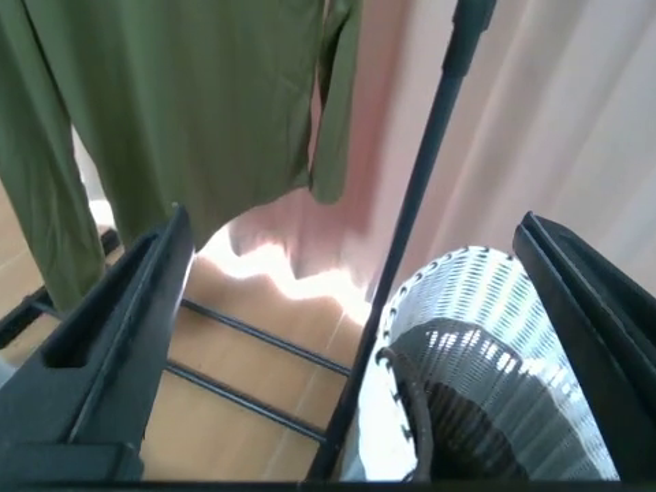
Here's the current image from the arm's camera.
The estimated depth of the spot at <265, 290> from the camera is 104.9 centimeters.
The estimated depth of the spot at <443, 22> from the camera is 70.0 centimeters.
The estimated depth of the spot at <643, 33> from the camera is 63.3 centimeters.
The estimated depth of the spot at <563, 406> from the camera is 62.6 centimeters.
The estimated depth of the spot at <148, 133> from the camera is 60.2 centimeters.
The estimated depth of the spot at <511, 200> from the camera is 88.7 centimeters.
